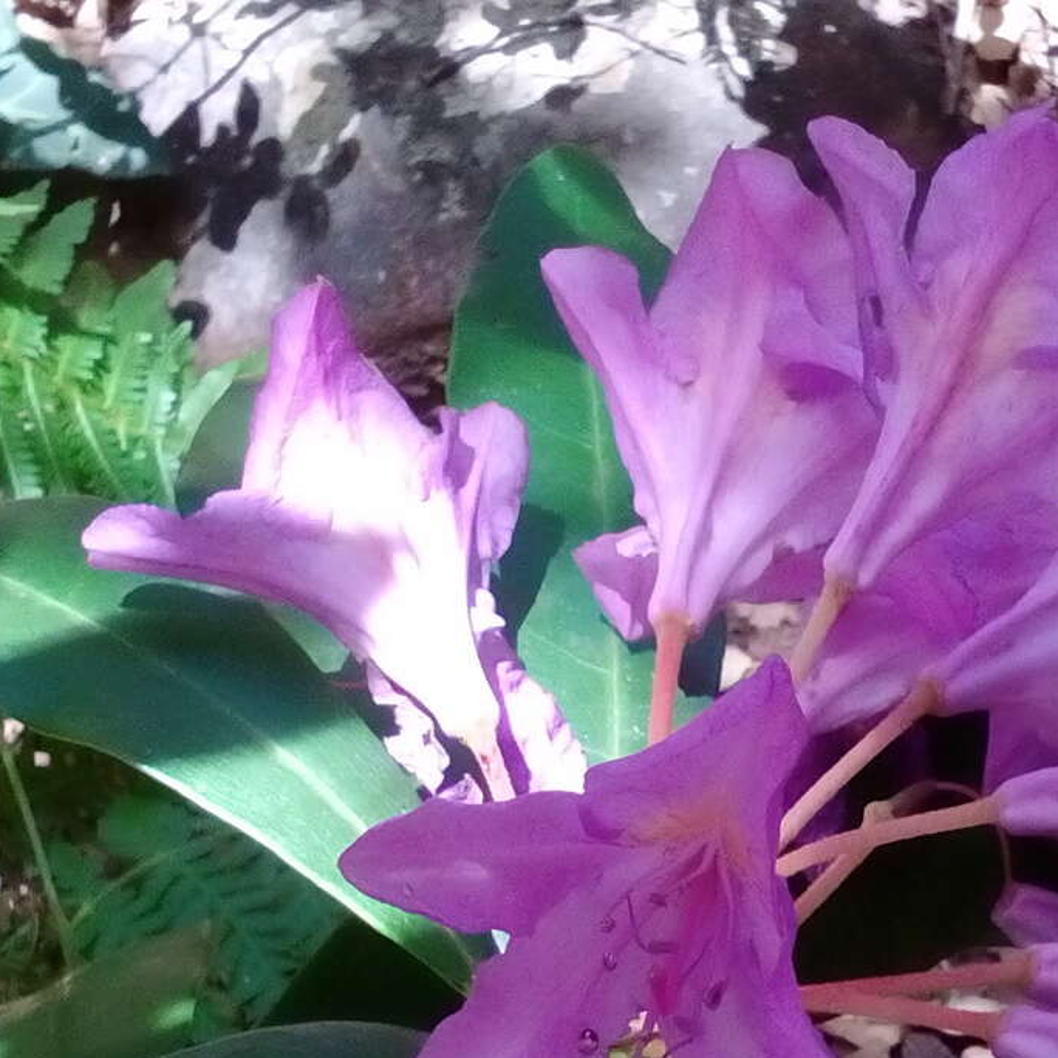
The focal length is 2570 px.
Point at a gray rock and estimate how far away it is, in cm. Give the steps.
Pixel: (483, 85)
Edge pixels: (174, 155), (927, 28)
Apparent span = sqrt((927 - 174)**2 + (155 - 28)**2) = 764 px
Actual span ~ 20.4 cm
Distance = focal length * actual span / apparent span = 2570 * 20.4 / 764 = 68.6 cm
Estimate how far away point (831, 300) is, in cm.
27.3
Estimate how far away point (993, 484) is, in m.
0.266
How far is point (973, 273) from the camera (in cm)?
25.6
